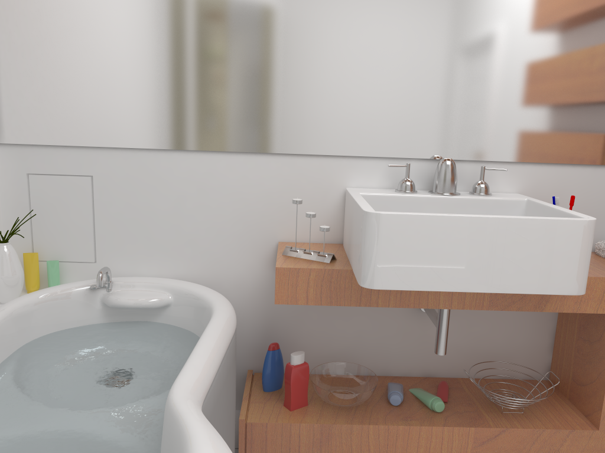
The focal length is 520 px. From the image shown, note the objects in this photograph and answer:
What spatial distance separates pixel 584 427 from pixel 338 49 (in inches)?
61.4

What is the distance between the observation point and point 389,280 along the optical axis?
146 cm

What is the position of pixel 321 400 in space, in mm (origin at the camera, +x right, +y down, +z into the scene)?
(70, 633, 1898)

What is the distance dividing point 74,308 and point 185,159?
654 mm

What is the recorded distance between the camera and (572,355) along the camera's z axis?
1.95 metres

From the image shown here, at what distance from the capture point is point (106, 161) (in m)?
1.92

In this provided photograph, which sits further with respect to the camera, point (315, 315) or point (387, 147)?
point (315, 315)

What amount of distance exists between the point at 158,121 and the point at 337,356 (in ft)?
3.72

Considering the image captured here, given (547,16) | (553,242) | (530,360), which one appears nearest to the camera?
(553,242)

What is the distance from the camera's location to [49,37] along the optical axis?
1.83 m

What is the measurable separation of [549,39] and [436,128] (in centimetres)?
49

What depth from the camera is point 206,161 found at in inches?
76.0

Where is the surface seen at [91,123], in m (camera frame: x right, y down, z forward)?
(-0.76, -0.37, 1.89)

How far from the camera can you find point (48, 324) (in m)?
1.75

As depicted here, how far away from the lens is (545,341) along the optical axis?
6.87ft

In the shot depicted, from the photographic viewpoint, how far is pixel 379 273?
146cm

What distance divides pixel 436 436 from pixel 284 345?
0.65 metres

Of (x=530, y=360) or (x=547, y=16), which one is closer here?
(x=547, y=16)

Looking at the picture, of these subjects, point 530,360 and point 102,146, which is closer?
point 102,146

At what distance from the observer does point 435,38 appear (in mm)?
1850

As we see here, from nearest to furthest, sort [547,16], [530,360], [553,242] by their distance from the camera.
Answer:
[553,242], [547,16], [530,360]

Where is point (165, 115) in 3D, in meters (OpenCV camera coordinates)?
(-0.49, -0.40, 1.89)

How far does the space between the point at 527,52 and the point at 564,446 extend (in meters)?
1.38
